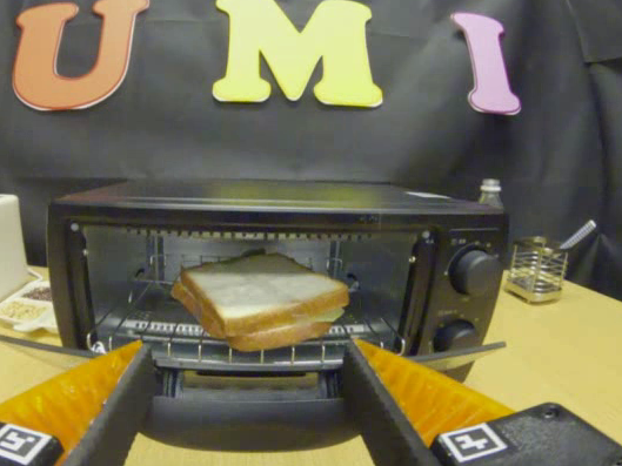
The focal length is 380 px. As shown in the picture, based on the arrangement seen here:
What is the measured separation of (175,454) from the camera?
0.672 ft

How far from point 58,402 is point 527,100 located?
3.389 ft

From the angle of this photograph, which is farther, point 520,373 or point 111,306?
point 520,373

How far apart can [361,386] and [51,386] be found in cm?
10.5

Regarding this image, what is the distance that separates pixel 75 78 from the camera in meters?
0.585

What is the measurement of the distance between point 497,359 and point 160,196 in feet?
1.222

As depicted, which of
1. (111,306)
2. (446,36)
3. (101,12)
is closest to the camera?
(111,306)

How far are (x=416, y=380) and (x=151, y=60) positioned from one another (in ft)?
2.434

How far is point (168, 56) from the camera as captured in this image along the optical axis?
2.050 ft

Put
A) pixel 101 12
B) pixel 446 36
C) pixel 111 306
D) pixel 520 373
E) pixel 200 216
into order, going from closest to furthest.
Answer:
pixel 200 216, pixel 111 306, pixel 520 373, pixel 101 12, pixel 446 36

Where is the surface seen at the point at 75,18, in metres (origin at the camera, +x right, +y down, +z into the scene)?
(-0.473, -0.519, 0.568)

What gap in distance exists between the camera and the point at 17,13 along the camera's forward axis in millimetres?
524

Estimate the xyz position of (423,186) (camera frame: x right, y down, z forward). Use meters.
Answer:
(0.229, -0.104, 0.747)

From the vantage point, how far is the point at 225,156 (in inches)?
26.13

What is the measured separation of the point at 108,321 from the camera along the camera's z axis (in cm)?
26.6

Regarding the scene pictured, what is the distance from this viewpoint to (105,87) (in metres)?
0.602

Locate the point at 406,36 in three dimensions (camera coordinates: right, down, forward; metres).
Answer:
(0.228, -0.484, 0.725)

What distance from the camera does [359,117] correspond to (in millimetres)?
708

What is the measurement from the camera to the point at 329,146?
27.54 inches

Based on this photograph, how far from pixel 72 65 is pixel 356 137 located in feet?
1.941

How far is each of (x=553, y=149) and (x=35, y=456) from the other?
1.067m

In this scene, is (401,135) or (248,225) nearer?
(248,225)
